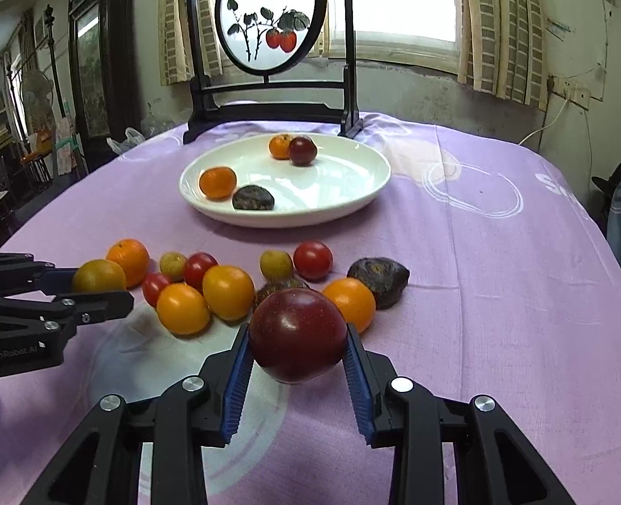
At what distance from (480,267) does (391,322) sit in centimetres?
10.9

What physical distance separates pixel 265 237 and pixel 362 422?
0.706 ft

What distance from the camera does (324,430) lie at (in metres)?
0.135

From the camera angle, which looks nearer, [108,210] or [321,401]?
[321,401]

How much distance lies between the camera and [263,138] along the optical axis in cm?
42.1

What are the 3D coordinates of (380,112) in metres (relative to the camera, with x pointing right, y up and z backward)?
(0.283, 0.555, -1.008)

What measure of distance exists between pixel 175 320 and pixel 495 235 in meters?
0.308

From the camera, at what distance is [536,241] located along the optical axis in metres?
0.245

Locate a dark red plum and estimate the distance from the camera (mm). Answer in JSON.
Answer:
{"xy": [297, 335], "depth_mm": 92}

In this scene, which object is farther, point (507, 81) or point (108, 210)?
point (507, 81)

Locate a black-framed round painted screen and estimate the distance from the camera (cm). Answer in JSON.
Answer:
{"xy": [272, 14], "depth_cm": 37.8}

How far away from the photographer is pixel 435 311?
7.74 inches

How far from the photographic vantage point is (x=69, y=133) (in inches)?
47.00

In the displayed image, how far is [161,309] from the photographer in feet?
0.574

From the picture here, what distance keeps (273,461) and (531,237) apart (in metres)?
0.326

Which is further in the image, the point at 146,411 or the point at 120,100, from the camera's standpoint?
the point at 120,100

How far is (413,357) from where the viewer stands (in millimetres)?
168

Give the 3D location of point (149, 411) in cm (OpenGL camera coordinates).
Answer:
(-4.6, -4.5, -6.2)

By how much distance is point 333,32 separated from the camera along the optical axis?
34.49 inches
